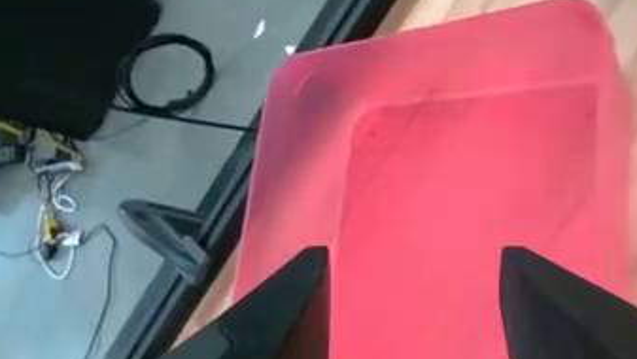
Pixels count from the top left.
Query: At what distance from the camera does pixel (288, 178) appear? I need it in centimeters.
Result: 36.5 centimeters or so.
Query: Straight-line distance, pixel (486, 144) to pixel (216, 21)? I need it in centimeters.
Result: ~178.9 centimeters
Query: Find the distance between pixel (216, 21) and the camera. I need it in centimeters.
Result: It's 199.7 centimeters away.
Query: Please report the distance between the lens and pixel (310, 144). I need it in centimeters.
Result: I'd estimate 37.6 centimeters.
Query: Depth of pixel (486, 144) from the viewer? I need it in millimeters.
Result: 327 millimeters.
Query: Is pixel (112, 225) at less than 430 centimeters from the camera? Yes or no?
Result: Yes
